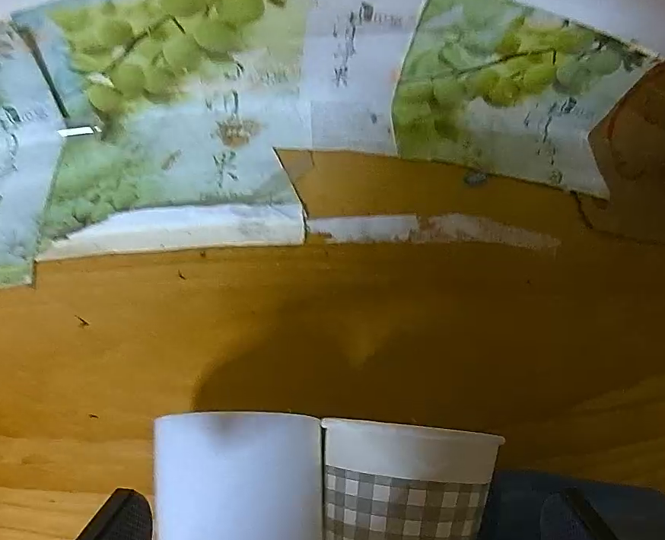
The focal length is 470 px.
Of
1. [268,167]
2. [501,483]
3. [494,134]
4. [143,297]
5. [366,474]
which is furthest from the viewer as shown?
[494,134]

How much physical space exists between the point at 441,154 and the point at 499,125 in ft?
0.18

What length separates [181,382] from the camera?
0.668 feet

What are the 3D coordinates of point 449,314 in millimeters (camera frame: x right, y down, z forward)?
(60, 22, 234)

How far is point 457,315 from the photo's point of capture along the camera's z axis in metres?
0.23

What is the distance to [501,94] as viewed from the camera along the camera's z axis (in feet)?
0.91

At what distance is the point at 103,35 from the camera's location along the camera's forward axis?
0.678ft

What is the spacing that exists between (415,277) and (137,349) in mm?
144

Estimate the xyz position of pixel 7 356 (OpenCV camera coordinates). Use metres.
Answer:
(-0.169, 0.036, 0.198)

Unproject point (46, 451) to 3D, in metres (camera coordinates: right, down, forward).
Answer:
(-0.138, 0.080, 0.181)

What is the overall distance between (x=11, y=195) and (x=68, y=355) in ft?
0.39

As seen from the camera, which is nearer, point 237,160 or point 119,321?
point 119,321

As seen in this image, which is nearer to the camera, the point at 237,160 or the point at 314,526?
the point at 314,526

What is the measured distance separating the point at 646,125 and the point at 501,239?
17.3 centimetres

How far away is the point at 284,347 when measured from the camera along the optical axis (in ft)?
0.71

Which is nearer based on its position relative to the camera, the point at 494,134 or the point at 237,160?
the point at 237,160

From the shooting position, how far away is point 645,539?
0.455ft

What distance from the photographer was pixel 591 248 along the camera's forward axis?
26.9cm

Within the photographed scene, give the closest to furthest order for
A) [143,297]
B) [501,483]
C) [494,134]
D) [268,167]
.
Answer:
[501,483] < [143,297] < [268,167] < [494,134]

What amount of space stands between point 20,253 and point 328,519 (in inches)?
8.46

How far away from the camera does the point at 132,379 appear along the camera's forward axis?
202 millimetres

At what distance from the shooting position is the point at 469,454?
0.14 meters

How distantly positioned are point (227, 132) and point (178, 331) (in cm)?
12.5
